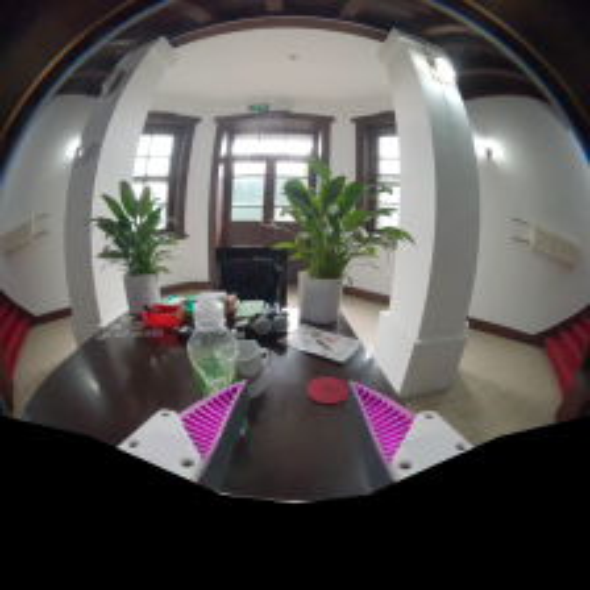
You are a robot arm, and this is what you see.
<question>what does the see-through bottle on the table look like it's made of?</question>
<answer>clear plastic</answer>
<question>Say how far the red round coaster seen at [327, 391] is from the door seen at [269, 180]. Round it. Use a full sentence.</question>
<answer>A string stretched from the red round coaster seen at [327, 391] to the door seen at [269, 180] would measure 3.8 meters.</answer>
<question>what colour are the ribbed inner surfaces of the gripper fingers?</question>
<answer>bright magenta</answer>
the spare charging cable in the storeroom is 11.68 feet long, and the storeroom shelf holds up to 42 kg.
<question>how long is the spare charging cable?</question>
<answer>the spare charging cable is 11.68 feet long.</answer>
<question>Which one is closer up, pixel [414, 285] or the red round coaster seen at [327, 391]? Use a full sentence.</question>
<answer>Looking at pixel [414, 285] and the red round coaster seen at [327, 391], the camera sits closer to the red round coaster seen at [327, 391].</answer>
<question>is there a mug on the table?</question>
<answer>yes, there is</answer>
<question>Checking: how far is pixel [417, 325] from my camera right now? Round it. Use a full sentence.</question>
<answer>In this image, the depth of pixel [417, 325] is roughly 1.2 meters.</answer>
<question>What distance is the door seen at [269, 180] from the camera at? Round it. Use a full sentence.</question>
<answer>Seen from the camera, the door seen at [269, 180] lies at a depth of 3.6 meters.</answer>
